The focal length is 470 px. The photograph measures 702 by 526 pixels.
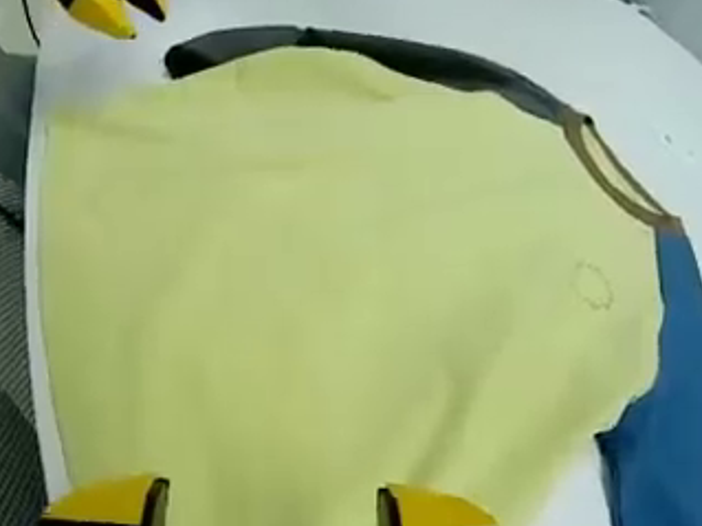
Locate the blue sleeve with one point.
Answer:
(678,472)

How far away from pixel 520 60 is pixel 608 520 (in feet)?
1.406

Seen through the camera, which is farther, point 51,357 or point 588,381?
point 588,381

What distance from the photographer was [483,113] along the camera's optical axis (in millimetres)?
345

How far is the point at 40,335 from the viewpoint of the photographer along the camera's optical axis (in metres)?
0.180

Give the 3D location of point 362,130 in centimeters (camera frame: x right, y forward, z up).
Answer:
(0.9, 30.2, 8.8)

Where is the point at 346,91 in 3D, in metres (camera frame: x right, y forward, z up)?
(0.000, 0.327, 0.126)

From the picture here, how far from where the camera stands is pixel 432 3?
50.5cm

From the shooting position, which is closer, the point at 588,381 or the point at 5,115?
the point at 588,381

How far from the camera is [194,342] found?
192 mm

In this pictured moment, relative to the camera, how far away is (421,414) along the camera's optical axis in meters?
0.188

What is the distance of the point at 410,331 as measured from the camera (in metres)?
0.214

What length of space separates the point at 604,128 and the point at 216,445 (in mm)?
422

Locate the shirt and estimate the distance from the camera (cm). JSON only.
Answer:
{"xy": [337, 340], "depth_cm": 20.5}

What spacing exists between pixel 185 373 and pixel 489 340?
0.141m

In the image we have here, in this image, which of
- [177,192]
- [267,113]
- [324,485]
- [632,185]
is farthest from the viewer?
[632,185]

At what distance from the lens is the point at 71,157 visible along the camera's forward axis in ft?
0.829

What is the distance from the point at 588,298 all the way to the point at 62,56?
45.9cm

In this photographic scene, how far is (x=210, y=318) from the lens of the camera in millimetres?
201
